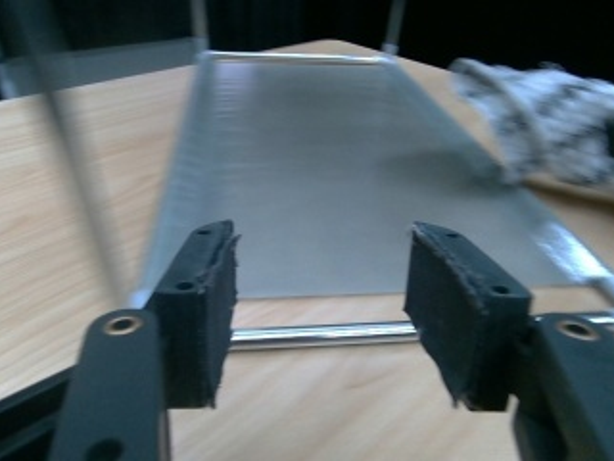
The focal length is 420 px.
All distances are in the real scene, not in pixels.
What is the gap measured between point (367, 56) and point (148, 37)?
1.378m

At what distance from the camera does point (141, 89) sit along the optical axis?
18.73 inches

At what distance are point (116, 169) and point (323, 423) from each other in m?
0.256

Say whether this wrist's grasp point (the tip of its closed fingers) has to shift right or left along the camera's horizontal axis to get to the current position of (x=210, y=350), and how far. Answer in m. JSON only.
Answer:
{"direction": "left", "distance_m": 0.021}

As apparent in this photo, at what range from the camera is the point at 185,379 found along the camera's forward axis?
0.247 feet

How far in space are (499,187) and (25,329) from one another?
336 millimetres

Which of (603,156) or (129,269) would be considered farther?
(603,156)

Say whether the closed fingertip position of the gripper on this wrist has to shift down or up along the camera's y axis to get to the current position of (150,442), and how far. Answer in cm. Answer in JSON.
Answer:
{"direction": "down", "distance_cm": 1.7}

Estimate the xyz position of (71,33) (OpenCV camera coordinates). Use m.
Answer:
(-0.931, -0.779, 1.586)

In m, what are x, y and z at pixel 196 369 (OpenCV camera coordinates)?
(-0.020, 0.025, 0.075)

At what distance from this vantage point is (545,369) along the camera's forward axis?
6.4 cm

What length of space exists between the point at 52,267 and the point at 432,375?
212 mm

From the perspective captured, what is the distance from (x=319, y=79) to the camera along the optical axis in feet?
1.772

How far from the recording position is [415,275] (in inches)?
3.95

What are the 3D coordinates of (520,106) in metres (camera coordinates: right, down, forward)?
(0.144, -0.083, 0.288)

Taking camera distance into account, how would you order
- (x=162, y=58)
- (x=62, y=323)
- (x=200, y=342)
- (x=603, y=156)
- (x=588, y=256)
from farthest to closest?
1. (x=162, y=58)
2. (x=603, y=156)
3. (x=588, y=256)
4. (x=62, y=323)
5. (x=200, y=342)

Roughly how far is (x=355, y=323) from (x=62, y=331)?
14.6cm

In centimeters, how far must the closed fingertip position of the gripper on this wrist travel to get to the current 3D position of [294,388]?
9.4

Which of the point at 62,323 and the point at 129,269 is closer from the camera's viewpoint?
the point at 62,323

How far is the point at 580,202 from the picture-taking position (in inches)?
12.93

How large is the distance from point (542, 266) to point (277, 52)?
493mm

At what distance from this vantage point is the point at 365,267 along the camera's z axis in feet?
0.825

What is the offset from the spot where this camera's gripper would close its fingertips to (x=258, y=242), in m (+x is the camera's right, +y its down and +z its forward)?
(-0.034, 0.000, 0.149)

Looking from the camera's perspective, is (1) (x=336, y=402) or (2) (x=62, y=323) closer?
(1) (x=336, y=402)

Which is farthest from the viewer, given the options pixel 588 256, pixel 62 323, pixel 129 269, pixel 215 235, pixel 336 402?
pixel 588 256

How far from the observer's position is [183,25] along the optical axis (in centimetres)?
166.3

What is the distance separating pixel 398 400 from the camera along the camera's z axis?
183mm
